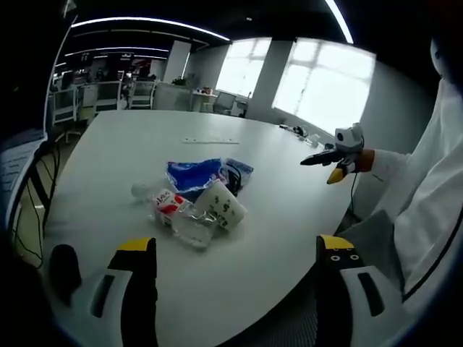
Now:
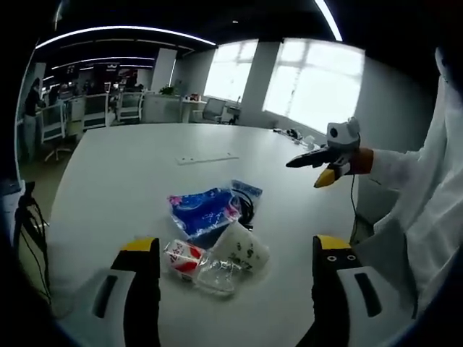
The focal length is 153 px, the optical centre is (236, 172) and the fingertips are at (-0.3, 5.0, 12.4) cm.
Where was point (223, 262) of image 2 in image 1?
[201, 213]
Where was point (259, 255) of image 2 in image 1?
[234, 211]
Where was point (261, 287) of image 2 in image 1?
[236, 245]
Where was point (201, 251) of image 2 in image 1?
[184, 200]
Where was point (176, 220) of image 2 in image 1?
[169, 176]
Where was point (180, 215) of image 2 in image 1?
[174, 173]
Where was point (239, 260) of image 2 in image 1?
[216, 214]
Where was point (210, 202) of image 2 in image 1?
[201, 166]
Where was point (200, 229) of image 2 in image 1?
[189, 187]
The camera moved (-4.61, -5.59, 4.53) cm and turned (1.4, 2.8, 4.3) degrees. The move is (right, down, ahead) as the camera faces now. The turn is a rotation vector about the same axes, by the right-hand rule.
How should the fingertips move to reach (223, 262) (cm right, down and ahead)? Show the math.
Same point in image 1: (201, 213)
Lens distortion: too large to triangulate
Depth by eye ~ 20.5 cm
Right of the camera ~ -2.0 cm
Down from the camera ~ 13.9 cm
Offset = (right, down, depth) - fingertips = (-2.0, 13.9, 20.5) - (-0.3, 5.0, 12.4) = (-1.7, 8.9, 8.1) cm
Between the fingers? no
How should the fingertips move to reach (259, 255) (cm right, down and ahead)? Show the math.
Same point in image 1: (234, 211)
Lens distortion: too large to triangulate
Depth by eye ~ 21.5 cm
Right of the camera ~ 3.7 cm
Down from the camera ~ 13.2 cm
Offset = (right, down, depth) - fingertips = (3.7, 13.2, 21.5) - (-0.3, 5.0, 12.4) = (4.0, 8.2, 9.1) cm
Between the fingers? no
